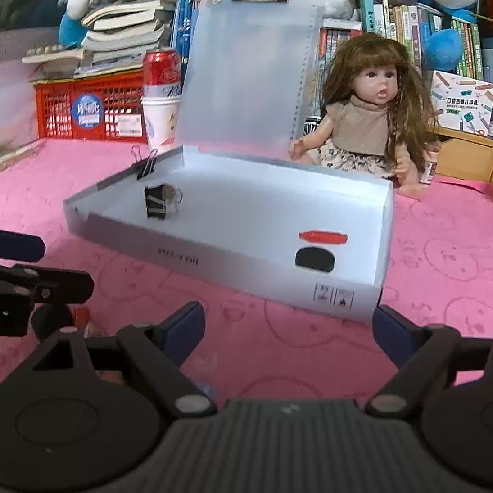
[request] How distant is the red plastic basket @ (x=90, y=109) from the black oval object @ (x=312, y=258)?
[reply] 24.2 inches
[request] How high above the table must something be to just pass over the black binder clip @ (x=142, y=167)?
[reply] 1.5 inches
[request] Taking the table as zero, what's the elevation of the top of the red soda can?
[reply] 6.9 inches
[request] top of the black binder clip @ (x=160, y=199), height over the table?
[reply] 1.3 inches
